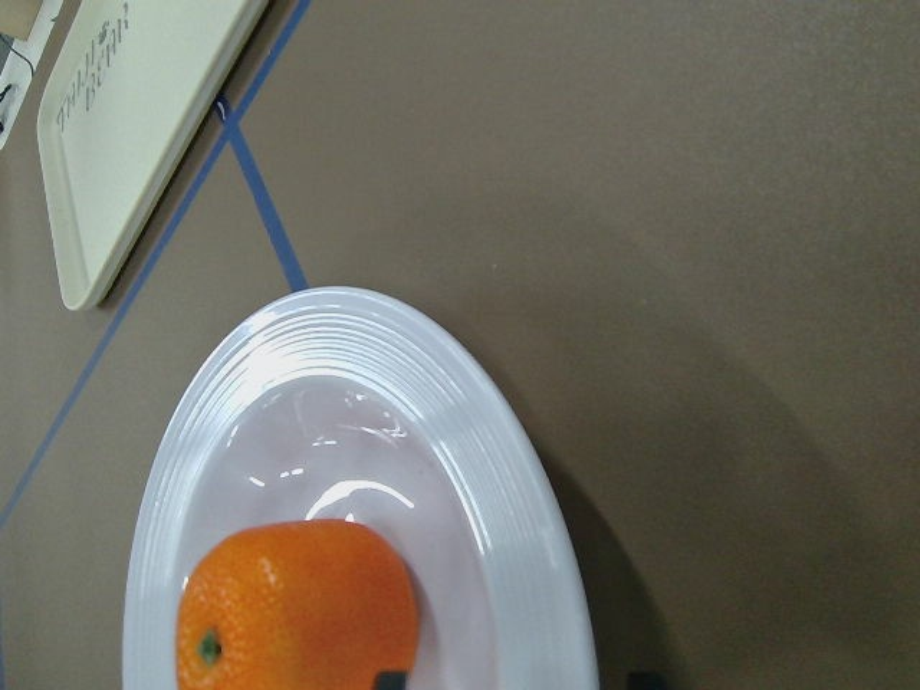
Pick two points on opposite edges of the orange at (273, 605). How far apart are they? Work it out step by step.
True size ~ 6.5 cm
Edge pixels: (180, 605), (414, 605)
Size in pixels = 414 - 180 = 234 px
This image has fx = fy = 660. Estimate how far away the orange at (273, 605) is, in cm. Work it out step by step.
Distance from the camera = focal length * true size / size in pixels = 660 * 6.5 / 234 = 18.3 cm
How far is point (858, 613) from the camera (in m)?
0.138
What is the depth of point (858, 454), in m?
0.142
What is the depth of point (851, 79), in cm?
15.4
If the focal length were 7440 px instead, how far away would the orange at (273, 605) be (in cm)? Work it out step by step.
Distance from the camera = focal length * true size / size in pixels = 7440 * 6.5 / 234 = 206.7 cm
